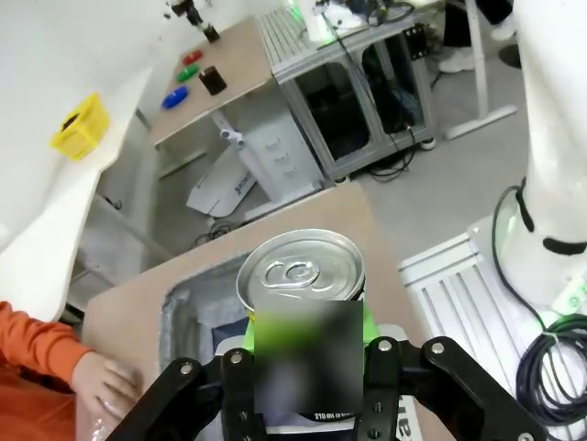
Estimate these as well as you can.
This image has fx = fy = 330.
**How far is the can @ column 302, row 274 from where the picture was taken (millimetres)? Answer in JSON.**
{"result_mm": 134}

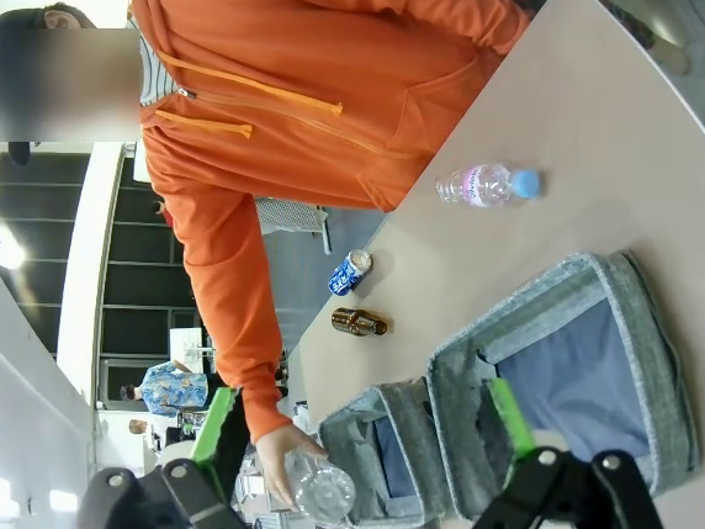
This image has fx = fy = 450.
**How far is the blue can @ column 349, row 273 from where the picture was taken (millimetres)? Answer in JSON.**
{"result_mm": 909}

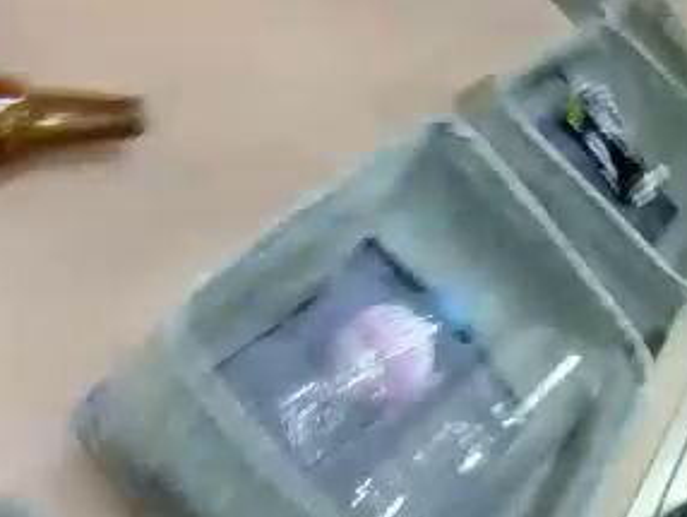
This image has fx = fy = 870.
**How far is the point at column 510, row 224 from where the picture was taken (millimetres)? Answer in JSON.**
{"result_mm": 551}

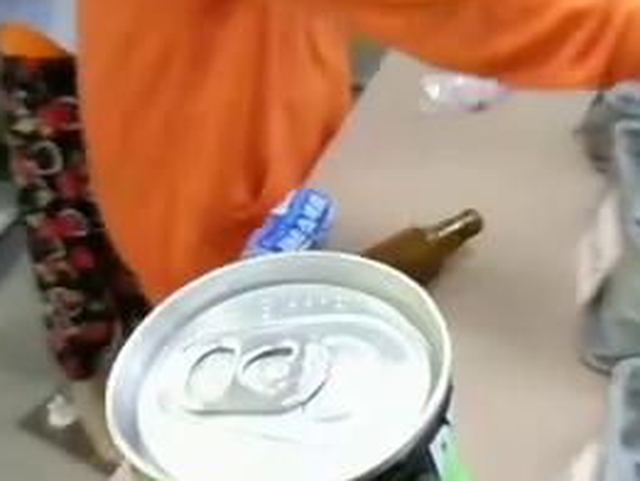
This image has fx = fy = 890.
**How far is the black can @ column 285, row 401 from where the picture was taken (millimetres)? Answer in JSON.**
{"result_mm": 118}

